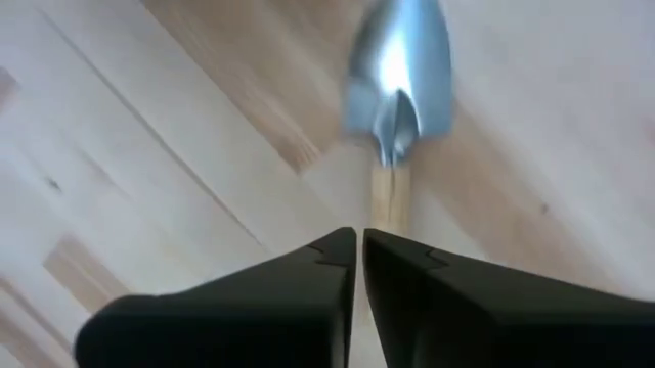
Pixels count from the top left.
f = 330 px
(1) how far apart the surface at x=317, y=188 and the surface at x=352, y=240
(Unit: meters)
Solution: 0.081 meters
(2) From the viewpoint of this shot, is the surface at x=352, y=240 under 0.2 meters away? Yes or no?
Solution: yes
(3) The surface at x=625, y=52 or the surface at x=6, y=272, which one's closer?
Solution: the surface at x=625, y=52
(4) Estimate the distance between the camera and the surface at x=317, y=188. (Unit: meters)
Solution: 0.166 meters
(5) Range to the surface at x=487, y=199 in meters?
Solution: 0.151 meters
